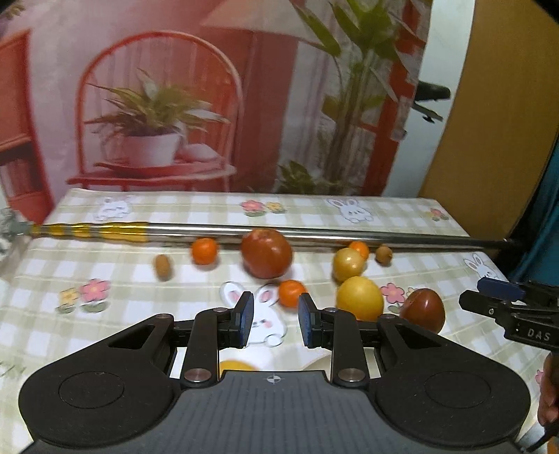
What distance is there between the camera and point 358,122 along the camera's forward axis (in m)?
0.64

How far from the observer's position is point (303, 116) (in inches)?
23.55

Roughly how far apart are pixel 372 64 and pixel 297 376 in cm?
71.5

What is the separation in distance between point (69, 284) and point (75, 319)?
59 millimetres

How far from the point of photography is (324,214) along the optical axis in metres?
0.47

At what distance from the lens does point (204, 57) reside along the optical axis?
1.463 ft

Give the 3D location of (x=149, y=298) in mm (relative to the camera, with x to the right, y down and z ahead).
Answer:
(-148, 74, 278)

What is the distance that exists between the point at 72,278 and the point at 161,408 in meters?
0.33

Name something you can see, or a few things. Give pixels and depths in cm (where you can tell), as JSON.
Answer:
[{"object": "smaller orange", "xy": [291, 292]}, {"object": "plate", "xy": [316, 361], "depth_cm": 22.2}]

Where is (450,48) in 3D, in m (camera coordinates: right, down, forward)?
(0.823, -0.873, 0.758)

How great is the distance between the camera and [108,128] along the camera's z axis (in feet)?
1.56

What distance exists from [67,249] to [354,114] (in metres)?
0.70

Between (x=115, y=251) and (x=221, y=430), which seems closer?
(x=221, y=430)

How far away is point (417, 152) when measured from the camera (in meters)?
0.94

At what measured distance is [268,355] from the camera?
25.1cm

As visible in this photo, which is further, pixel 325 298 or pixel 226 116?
pixel 226 116

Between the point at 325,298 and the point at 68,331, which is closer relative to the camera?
the point at 68,331

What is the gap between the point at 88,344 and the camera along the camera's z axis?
212 millimetres
